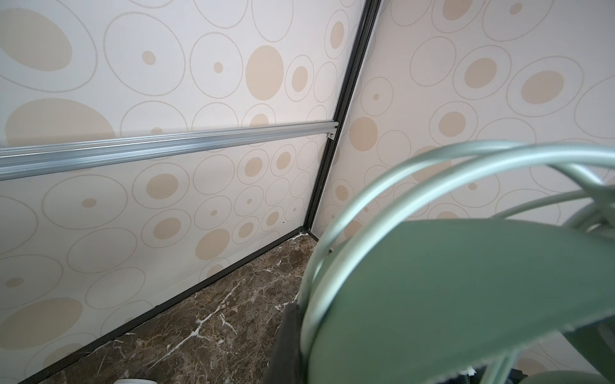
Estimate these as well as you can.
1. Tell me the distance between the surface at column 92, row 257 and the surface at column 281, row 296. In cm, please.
46 centimeters
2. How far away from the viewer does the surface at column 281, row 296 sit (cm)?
66 centimeters
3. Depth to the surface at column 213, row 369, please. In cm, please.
48 centimeters
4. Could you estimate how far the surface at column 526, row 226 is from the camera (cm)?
7 centimeters
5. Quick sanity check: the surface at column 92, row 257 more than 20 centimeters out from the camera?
Yes
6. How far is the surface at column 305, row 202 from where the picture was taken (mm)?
900 millimeters
